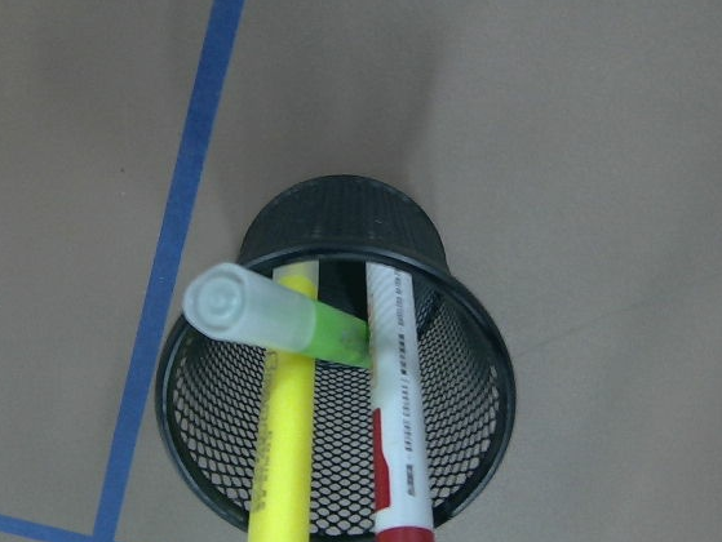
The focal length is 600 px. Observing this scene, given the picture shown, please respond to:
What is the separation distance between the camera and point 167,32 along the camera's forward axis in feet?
0.704

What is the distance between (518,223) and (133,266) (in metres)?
0.157

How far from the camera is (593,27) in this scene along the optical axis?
0.702 ft

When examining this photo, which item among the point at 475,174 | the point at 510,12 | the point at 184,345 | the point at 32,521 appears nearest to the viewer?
the point at 184,345

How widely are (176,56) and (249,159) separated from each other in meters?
0.045

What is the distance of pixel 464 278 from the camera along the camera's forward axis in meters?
0.248

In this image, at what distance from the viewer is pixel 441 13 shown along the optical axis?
0.213 m

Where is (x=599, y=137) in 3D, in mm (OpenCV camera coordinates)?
(91, -51, 228)

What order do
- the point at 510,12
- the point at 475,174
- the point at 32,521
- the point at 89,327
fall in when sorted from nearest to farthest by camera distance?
the point at 510,12 → the point at 475,174 → the point at 89,327 → the point at 32,521

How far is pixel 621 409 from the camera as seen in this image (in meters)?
0.269

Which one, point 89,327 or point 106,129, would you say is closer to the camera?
point 106,129

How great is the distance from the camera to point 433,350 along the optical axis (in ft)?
0.758

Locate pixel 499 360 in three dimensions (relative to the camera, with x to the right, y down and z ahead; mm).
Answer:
(37, 24, 162)

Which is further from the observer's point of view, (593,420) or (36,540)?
(36,540)

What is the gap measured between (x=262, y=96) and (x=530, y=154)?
104 millimetres

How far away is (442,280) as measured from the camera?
6.31 inches

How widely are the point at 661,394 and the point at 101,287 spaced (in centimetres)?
24.7

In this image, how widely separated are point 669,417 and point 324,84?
0.689 feet

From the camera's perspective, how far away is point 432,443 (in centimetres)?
20.7

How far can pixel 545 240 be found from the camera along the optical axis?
0.242 meters

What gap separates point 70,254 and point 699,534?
0.319 meters

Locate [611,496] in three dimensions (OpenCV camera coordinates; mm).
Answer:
(119, 107, 285)
